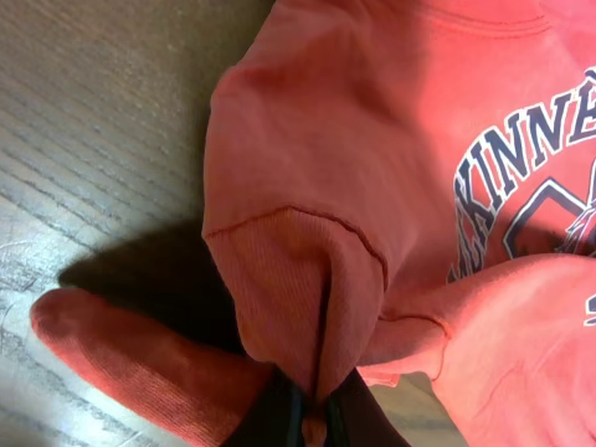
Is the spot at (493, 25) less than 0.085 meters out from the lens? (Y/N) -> N
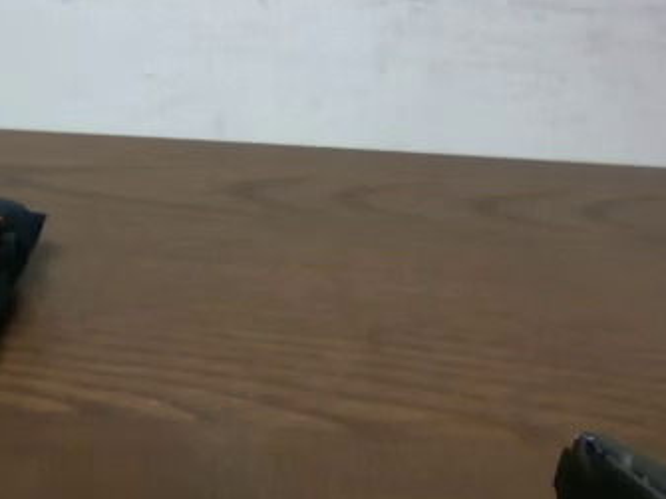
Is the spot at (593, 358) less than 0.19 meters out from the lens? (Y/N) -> N
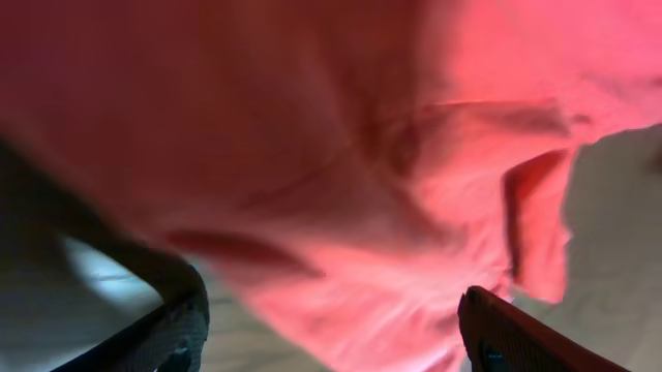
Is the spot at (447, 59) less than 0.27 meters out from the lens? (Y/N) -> Y
